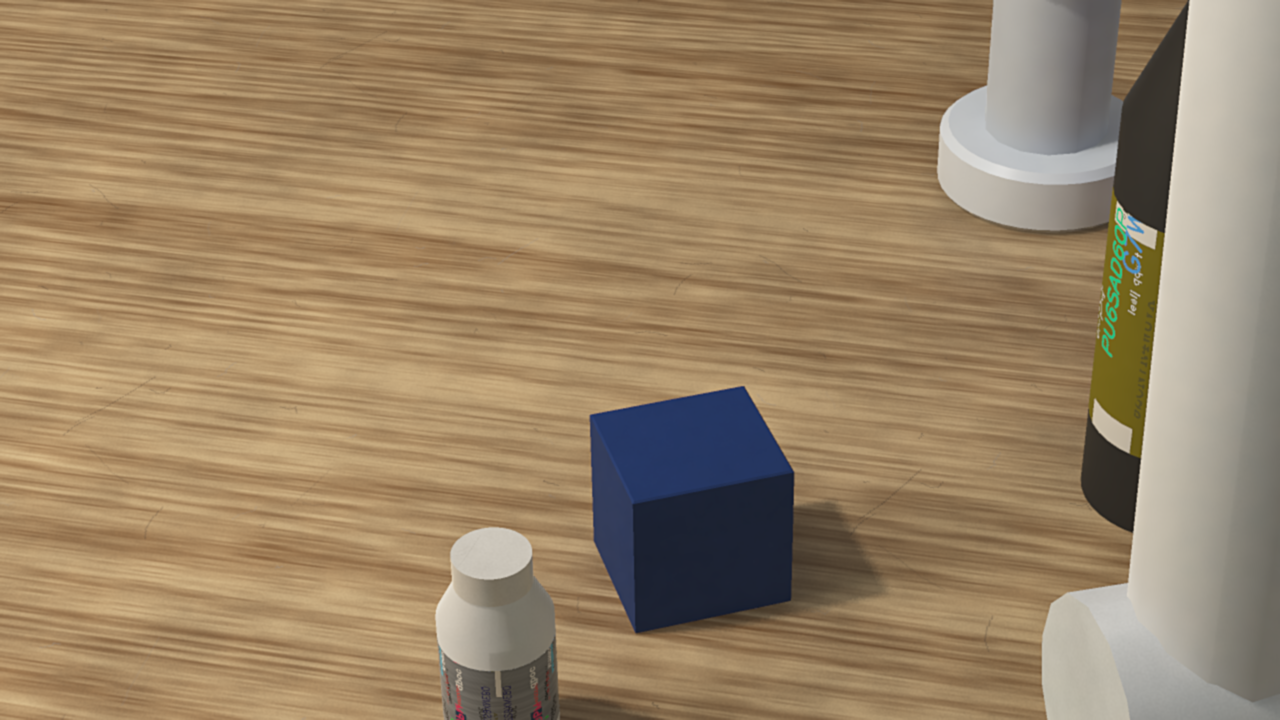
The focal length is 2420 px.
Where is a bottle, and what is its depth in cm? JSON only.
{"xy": [496, 633], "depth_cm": 88.4}
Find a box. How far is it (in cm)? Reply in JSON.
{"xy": [692, 508], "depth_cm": 96.0}
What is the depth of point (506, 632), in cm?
88.5
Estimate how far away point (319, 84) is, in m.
1.383
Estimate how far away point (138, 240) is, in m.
1.247
